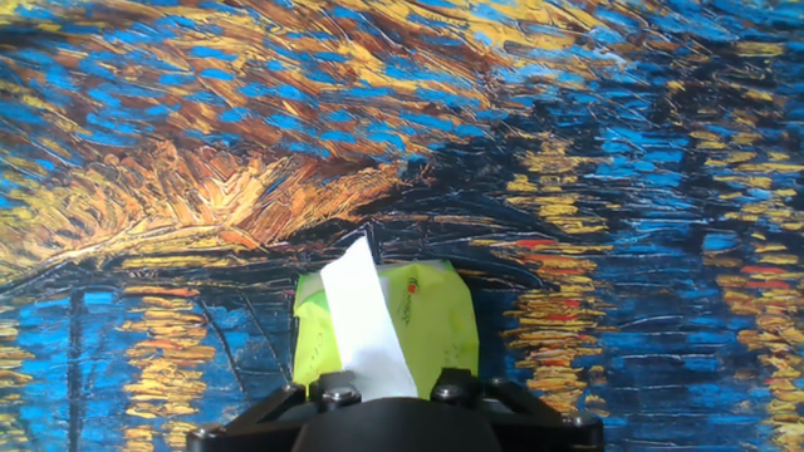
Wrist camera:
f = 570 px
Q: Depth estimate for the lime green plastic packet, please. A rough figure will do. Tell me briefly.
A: Roughly 29 cm from the viewpoint.
